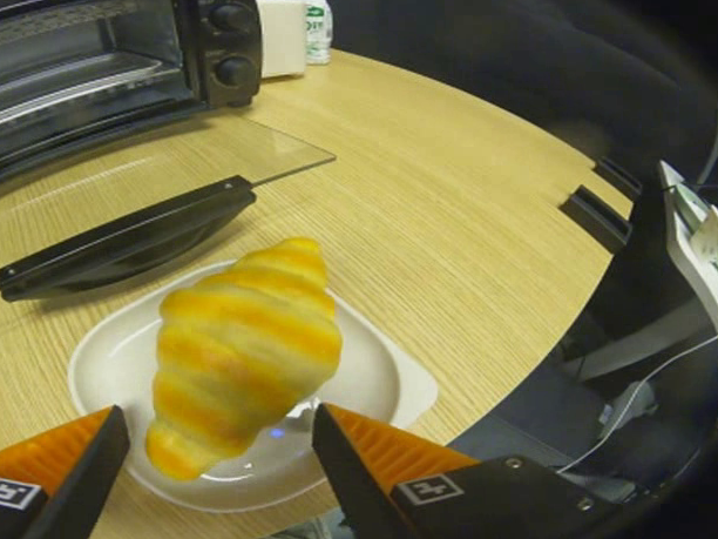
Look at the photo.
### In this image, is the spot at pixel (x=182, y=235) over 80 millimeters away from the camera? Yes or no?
Yes.

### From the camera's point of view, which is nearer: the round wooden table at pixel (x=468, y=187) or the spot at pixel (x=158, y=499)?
The spot at pixel (x=158, y=499).

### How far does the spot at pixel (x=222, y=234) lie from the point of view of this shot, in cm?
21.5 centimeters.

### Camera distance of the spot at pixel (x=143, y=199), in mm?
223 millimeters.

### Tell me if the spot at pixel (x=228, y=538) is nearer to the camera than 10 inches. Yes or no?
Yes.

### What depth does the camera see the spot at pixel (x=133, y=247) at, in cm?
17.4 centimeters.

